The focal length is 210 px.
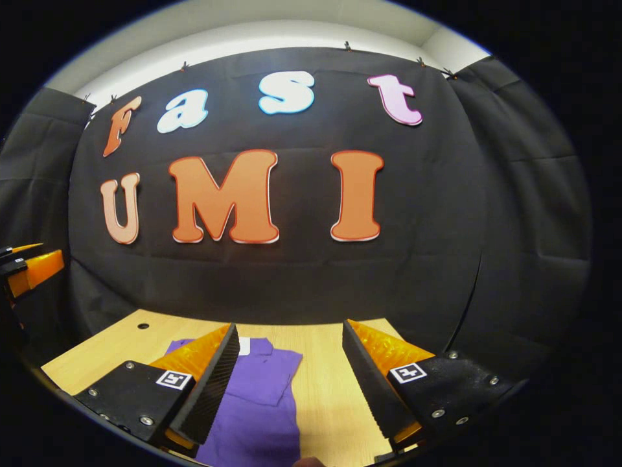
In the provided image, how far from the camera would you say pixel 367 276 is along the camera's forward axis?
2.284 ft

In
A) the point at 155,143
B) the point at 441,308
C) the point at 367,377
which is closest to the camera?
the point at 367,377

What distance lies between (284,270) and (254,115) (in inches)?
23.18

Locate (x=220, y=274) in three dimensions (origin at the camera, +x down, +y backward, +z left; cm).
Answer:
(15.7, -64.5, 30.5)

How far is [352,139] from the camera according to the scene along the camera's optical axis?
58.5 centimetres

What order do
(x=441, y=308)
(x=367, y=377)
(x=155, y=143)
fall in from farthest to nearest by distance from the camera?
(x=441, y=308)
(x=155, y=143)
(x=367, y=377)

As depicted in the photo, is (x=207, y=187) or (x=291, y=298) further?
(x=291, y=298)

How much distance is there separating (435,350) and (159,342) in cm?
122.2

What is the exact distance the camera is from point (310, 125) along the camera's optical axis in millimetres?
568

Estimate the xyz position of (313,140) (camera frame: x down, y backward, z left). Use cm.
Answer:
(-32.2, -57.7, -1.7)

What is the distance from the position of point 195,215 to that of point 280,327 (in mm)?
551

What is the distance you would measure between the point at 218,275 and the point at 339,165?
571mm

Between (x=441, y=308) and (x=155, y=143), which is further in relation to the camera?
(x=441, y=308)

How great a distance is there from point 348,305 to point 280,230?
403 mm

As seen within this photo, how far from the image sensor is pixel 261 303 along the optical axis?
689 mm

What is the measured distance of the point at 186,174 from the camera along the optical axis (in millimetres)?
557

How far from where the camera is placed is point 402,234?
2.200 ft

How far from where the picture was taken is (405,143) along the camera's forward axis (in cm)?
59.8

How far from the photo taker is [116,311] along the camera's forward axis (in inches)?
21.04

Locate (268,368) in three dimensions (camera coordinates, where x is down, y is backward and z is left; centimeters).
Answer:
(40.6, -43.1, 9.8)

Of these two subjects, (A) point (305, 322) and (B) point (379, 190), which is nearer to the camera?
(B) point (379, 190)

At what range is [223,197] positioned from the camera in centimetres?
58.1

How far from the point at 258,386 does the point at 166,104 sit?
1114mm
